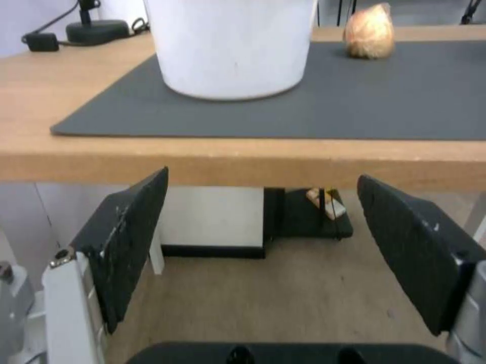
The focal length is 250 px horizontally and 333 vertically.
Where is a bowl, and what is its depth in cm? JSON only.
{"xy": [230, 46], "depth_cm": 25.1}
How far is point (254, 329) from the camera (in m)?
0.934
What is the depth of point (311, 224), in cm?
123.5
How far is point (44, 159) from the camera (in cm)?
21.9
